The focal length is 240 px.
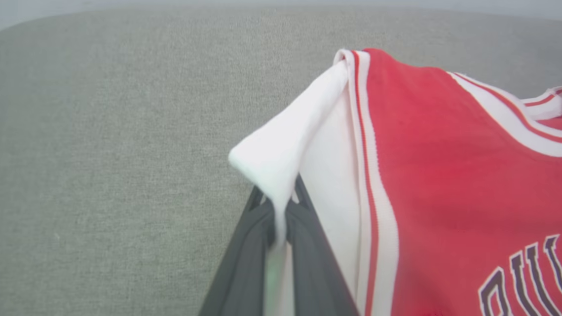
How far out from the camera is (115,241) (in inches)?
6.88

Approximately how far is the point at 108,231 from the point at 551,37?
0.57 m

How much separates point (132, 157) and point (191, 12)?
194mm

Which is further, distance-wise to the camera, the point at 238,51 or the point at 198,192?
the point at 238,51

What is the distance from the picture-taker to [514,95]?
0.24 m

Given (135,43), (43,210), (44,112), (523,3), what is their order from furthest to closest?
(523,3)
(135,43)
(44,112)
(43,210)

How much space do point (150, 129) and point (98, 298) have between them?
0.13 meters

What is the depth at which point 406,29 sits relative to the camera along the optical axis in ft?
0.93

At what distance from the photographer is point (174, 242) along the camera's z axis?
17.5cm

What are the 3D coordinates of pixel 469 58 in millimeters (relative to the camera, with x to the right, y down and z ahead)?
(220, -117, 262)

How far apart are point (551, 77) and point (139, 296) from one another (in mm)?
473

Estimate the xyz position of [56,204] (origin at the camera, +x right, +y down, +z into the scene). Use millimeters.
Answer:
(-173, 36, 185)

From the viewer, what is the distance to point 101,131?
0.691ft

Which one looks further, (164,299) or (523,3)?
(523,3)

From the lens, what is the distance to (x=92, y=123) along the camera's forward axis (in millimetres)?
214

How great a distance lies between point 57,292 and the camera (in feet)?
0.53

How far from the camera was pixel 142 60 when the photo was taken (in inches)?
9.77

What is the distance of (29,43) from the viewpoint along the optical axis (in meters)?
0.27

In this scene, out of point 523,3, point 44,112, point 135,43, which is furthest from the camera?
point 523,3

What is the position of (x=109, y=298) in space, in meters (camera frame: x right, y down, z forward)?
(-0.115, 0.095, 0.161)

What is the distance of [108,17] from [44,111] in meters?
0.14

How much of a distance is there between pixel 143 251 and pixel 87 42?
0.25m

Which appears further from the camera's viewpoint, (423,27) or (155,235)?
(423,27)
